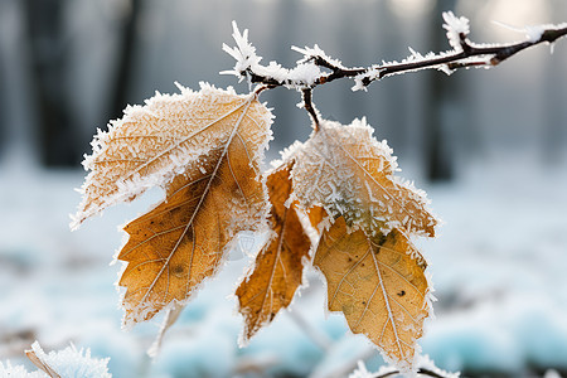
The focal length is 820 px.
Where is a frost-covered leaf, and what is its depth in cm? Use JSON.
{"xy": [193, 193], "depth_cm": 21.2}
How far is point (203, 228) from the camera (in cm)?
21.2
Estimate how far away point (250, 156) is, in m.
0.213
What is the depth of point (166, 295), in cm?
21.0
